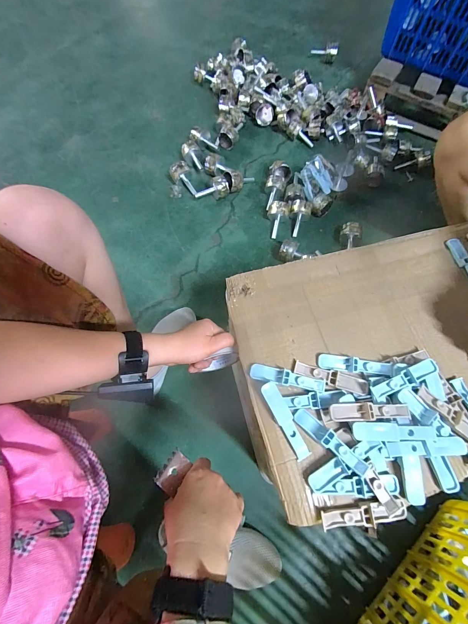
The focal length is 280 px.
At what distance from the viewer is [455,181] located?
563 mm

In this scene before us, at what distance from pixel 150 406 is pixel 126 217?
58.0cm

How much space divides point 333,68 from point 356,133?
1.516 ft

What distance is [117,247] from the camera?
2.818ft

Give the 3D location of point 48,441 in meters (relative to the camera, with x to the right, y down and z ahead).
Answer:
(-0.198, 0.140, 0.313)

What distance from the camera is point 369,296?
43.7 centimetres

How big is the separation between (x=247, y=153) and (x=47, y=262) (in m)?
0.878

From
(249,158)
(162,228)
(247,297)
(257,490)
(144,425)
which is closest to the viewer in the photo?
(247,297)

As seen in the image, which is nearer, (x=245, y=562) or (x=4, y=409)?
(x=4, y=409)

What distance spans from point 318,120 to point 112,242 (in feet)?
2.659

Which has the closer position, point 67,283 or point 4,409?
point 4,409

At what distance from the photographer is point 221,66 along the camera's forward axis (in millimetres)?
1058

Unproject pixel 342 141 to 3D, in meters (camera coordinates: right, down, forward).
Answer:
(0.396, -0.619, 1.016)

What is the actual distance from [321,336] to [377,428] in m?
0.138

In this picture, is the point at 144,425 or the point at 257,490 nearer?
the point at 257,490

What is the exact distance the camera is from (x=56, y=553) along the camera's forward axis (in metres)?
0.254

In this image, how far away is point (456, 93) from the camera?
95.3cm

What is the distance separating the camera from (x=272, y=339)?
0.407 m

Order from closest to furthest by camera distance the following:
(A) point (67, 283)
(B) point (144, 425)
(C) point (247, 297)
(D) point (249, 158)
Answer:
1. (A) point (67, 283)
2. (C) point (247, 297)
3. (B) point (144, 425)
4. (D) point (249, 158)

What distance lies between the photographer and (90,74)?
119.9 centimetres

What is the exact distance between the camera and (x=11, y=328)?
32.5cm

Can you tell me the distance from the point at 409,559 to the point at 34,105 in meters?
1.796

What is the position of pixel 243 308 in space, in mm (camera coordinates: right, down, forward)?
(16, -5, 430)
